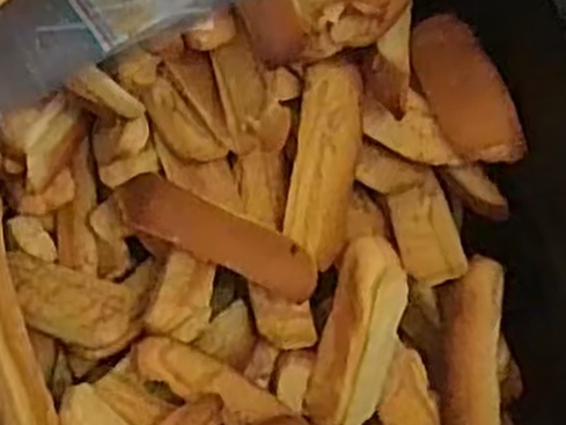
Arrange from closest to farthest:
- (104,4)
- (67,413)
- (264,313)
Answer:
(104,4)
(67,413)
(264,313)

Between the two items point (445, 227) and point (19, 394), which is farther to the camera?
point (445, 227)

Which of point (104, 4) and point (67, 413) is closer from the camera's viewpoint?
point (104, 4)

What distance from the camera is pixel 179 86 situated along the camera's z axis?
607mm

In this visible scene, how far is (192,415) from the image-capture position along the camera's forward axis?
593 millimetres

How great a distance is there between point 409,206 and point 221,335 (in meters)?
0.157

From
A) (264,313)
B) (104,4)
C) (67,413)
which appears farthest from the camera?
(264,313)

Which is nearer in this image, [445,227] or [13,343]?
[13,343]

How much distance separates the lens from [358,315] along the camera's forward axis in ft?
2.039

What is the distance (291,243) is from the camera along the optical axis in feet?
1.979

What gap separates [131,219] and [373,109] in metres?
0.179

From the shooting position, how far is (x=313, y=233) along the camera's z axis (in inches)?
24.82

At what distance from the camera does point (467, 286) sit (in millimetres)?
647

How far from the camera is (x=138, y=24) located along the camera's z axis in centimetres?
51.9

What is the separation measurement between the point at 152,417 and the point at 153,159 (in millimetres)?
169

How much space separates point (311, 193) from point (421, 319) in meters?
0.131

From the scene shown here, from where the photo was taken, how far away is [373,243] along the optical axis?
61.8 cm

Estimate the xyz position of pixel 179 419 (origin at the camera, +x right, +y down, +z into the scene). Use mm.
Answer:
(-65, 129, 590)

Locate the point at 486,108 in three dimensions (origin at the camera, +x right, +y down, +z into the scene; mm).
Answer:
(132, -68, 612)

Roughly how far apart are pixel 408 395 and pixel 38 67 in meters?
0.325

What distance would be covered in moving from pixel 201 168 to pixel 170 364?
0.130m

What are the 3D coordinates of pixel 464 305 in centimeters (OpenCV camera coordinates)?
(12.3, 6.2, 65.1)

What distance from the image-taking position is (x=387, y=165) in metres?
0.632
